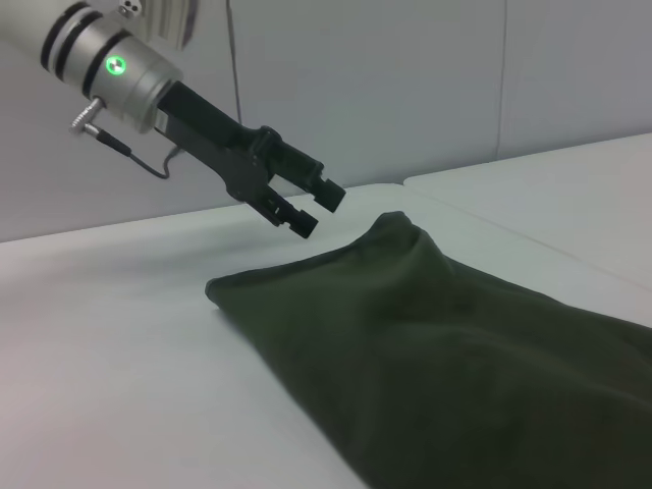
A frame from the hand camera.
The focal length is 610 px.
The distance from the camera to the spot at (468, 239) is 61.7 cm.
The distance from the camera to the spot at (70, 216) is 69.6 cm.
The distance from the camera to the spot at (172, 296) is 52.6 cm.
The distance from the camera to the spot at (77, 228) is 70.3 cm.
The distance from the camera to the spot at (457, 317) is 45.3 cm.
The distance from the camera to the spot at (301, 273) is 54.7 cm.
